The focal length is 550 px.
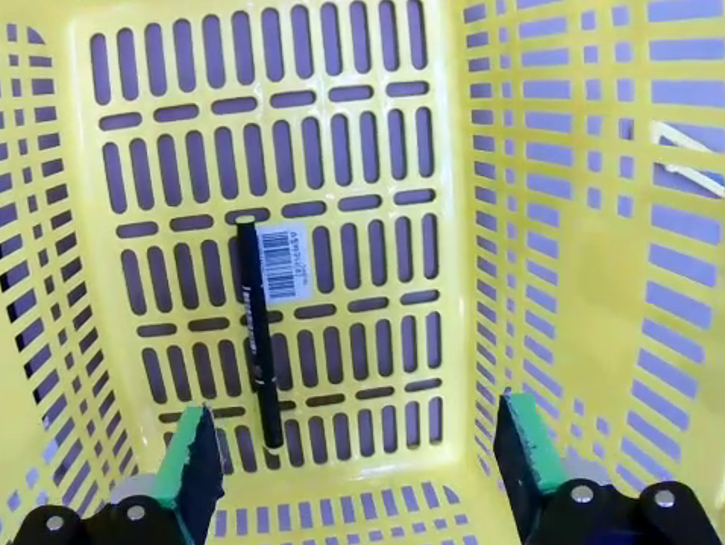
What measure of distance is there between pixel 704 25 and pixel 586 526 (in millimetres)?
121

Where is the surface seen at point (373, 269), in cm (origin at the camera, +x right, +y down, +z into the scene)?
(0.6, -0.2, 28.0)

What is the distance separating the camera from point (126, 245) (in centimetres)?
25.3

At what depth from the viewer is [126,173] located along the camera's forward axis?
0.243 metres

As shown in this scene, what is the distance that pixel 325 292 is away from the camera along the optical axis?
0.278m

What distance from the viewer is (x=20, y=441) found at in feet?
0.555

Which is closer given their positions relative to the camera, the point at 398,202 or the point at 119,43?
the point at 119,43

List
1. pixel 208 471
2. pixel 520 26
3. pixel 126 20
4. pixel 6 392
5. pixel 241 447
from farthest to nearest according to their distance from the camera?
pixel 241 447
pixel 126 20
pixel 520 26
pixel 6 392
pixel 208 471

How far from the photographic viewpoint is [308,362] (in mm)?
288

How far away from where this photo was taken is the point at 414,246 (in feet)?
0.915

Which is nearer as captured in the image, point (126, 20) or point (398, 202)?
point (126, 20)

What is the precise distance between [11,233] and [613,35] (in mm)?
222

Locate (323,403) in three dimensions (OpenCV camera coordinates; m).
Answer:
(-0.021, 0.072, 0.298)

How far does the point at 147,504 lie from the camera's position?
0.096 meters

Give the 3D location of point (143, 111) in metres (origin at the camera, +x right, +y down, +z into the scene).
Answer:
(-0.103, -0.075, 0.235)

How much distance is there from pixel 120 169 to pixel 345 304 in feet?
0.431

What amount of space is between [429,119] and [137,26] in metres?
0.149

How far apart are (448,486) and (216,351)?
0.510 feet

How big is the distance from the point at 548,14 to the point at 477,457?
0.793 feet

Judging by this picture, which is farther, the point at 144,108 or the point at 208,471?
the point at 144,108

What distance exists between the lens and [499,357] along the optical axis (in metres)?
0.263

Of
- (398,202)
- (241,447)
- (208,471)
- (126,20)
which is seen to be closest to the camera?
(208,471)

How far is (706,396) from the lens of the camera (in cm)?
13.6
